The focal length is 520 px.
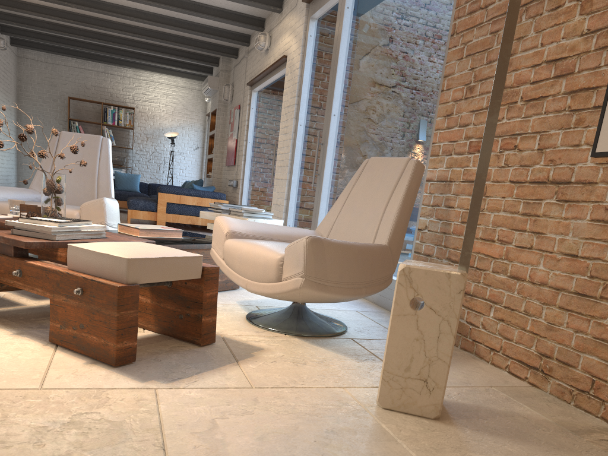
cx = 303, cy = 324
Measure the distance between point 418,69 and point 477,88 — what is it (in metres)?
0.90

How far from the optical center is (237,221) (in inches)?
120

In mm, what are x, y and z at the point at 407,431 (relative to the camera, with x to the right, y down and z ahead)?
(334, 347, 1678)

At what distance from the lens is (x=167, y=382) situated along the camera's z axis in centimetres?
184

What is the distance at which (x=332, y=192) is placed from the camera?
192 inches

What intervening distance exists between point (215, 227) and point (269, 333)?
2.56 feet

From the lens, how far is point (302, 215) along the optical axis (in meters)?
5.68

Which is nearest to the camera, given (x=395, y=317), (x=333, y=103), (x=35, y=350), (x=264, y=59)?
(x=395, y=317)

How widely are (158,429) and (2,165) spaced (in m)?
10.3

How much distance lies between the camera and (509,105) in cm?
253

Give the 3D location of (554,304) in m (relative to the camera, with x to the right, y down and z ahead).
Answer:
(1.08, -0.08, 2.23)

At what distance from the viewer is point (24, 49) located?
34.9 feet

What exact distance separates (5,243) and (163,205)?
589 centimetres

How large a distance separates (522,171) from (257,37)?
5.55m

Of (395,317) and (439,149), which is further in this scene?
(439,149)

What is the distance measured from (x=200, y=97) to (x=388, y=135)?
940 cm

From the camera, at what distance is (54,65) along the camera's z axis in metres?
10.9

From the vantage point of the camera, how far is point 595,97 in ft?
6.78

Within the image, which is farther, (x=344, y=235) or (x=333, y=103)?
(x=333, y=103)

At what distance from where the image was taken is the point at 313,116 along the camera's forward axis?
17.9 ft

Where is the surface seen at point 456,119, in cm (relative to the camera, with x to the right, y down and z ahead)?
(87, -116, 293)

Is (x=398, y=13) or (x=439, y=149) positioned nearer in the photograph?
(x=439, y=149)

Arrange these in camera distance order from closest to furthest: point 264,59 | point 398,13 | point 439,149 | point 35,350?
point 35,350 → point 439,149 → point 398,13 → point 264,59
